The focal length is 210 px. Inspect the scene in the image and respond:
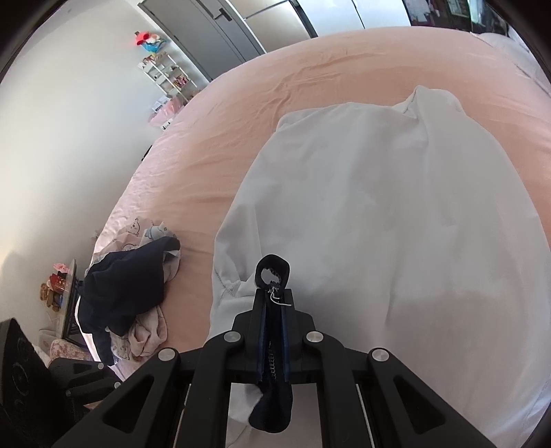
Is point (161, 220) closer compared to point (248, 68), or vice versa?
point (161, 220)

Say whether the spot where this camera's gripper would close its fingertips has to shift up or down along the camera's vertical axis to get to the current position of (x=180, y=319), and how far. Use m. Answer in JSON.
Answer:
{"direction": "down", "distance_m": 0.055}

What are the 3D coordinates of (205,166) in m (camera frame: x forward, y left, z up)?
(0.360, 0.129, 0.135)

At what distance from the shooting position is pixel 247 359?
0.072 metres

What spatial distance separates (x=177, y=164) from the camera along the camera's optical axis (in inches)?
17.74

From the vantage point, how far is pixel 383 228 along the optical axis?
0.149 meters

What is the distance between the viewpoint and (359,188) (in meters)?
0.170

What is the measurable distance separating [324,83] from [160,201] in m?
0.408

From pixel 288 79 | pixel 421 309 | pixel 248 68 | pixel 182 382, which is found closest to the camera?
pixel 182 382

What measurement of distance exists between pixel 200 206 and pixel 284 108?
0.233 m

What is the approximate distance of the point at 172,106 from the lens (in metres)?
1.511

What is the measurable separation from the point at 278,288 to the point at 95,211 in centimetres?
195.8

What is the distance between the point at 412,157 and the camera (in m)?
0.159

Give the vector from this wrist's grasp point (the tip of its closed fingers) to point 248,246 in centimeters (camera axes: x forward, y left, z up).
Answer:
(7.1, 2.8, 3.1)

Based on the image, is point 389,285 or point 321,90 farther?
point 321,90

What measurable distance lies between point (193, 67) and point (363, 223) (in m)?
2.830

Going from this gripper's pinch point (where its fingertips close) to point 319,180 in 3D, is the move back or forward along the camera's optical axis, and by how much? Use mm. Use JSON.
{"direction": "forward", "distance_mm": 71}

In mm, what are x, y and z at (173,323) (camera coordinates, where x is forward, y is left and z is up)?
(218, 122, -99)

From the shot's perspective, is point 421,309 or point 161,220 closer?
point 421,309

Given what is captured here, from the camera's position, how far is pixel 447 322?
10.3 cm

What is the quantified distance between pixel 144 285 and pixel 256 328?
206 millimetres

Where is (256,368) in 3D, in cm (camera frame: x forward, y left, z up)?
(6.8, 0.7, -4.7)

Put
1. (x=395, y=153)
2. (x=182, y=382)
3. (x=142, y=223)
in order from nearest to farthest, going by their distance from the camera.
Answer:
1. (x=182, y=382)
2. (x=395, y=153)
3. (x=142, y=223)

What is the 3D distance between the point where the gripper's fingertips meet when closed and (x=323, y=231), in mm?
74

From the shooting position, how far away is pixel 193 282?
9.11 inches

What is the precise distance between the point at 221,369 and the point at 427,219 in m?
0.169

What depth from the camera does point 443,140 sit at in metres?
0.143
